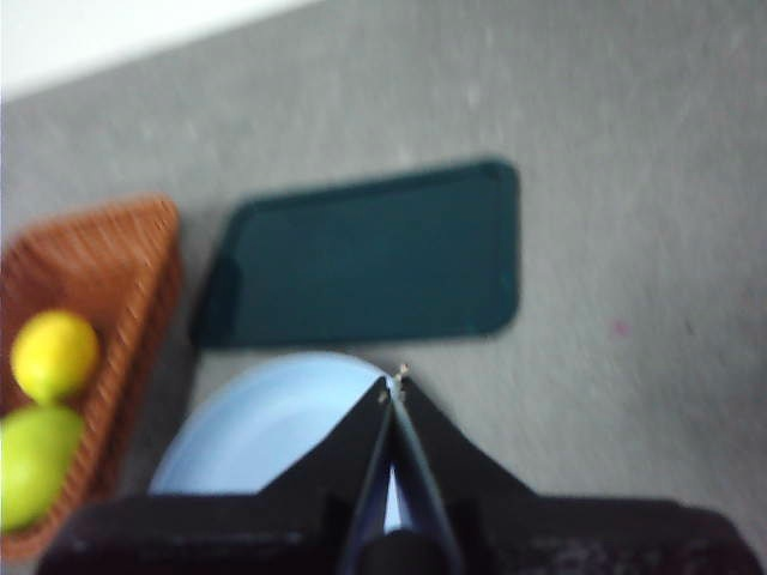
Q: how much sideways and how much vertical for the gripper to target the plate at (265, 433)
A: 3.5 in to the left, 6.2 in down
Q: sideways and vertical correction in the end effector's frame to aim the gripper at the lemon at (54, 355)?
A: 9.8 in to the left, 4.7 in down
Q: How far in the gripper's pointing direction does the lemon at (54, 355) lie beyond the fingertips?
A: approximately 9.9 in
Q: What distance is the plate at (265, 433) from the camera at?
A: approximately 14.7 in
